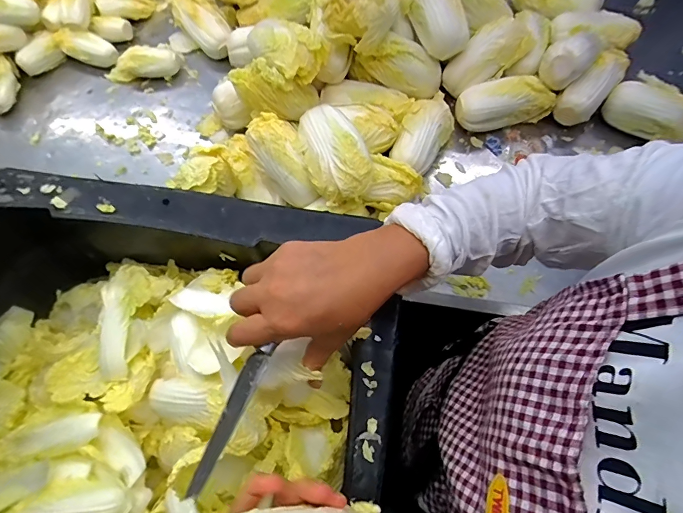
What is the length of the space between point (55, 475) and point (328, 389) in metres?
0.30

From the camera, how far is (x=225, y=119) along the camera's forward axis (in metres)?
0.64

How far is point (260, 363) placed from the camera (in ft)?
1.04

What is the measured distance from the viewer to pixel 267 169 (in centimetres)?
54.0

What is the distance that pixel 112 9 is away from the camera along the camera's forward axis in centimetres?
72.2

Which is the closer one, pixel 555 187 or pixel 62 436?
pixel 555 187

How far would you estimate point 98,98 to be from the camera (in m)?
0.71

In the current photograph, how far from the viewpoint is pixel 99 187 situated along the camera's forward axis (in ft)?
1.53

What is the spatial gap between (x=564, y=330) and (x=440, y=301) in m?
0.28

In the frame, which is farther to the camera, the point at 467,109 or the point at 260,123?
the point at 467,109

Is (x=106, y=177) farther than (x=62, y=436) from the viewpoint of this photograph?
Yes

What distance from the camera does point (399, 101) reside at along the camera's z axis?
0.62 meters

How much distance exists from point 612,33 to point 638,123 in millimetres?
141

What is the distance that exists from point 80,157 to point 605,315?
2.564ft

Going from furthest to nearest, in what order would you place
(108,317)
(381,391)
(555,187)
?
1. (108,317)
2. (381,391)
3. (555,187)

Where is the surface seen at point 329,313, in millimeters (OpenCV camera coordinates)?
(-9, 42, 294)

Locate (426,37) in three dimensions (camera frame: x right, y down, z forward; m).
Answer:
(0.128, -0.330, 0.596)

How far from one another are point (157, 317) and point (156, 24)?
0.60m

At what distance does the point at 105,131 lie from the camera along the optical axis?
2.277 feet

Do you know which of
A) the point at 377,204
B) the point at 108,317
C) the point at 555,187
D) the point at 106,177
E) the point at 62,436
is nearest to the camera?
the point at 555,187

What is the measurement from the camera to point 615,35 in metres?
0.59

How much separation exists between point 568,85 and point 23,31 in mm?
910

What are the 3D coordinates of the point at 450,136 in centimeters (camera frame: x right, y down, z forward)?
(17.1, -18.9, 62.2)
